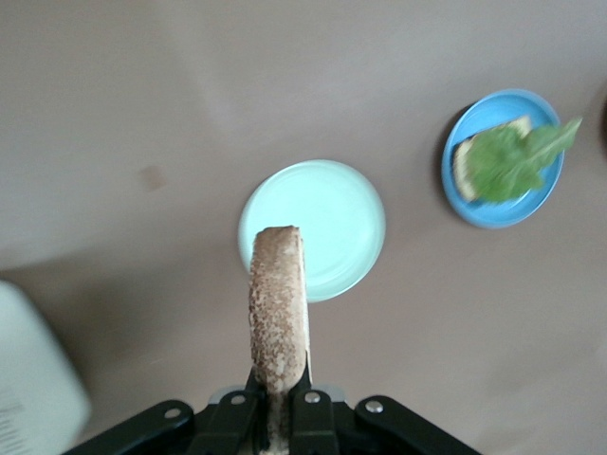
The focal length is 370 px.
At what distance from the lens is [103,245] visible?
487 mm

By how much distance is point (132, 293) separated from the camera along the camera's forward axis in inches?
19.98

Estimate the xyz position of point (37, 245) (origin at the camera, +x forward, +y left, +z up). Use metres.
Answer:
(0.472, 0.349, -0.019)

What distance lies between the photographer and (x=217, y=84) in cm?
47.2

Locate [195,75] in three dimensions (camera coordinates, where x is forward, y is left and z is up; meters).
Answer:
(0.465, 0.141, 0.199)

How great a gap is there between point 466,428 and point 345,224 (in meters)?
0.459

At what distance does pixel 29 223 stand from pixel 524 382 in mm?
833

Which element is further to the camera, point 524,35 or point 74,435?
point 524,35

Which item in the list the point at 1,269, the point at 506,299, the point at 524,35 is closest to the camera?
the point at 1,269

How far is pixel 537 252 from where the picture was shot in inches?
24.26

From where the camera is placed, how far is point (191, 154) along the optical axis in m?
0.484

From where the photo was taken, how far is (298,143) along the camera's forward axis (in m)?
0.507

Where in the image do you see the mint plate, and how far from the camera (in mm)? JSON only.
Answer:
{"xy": [312, 228], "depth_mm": 530}

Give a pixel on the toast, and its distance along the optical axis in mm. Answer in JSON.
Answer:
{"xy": [277, 307], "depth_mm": 125}

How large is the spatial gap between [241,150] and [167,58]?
143 millimetres

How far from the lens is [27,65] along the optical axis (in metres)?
0.429

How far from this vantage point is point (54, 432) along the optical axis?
432 millimetres

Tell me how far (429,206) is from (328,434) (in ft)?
1.684

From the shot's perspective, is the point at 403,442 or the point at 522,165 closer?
the point at 403,442
